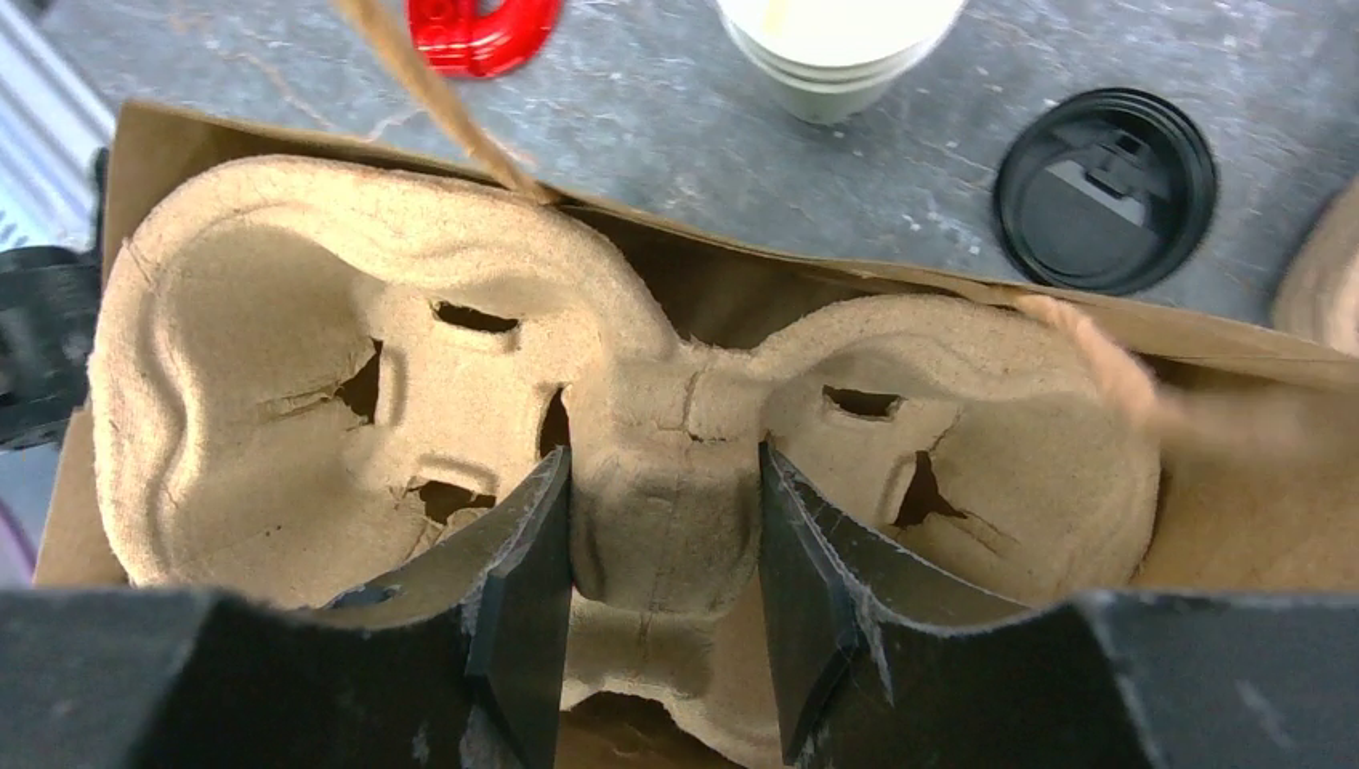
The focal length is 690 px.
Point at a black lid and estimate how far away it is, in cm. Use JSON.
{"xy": [1106, 180], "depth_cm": 31.7}
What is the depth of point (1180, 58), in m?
0.322
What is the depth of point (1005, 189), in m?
0.317
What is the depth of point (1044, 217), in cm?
32.3
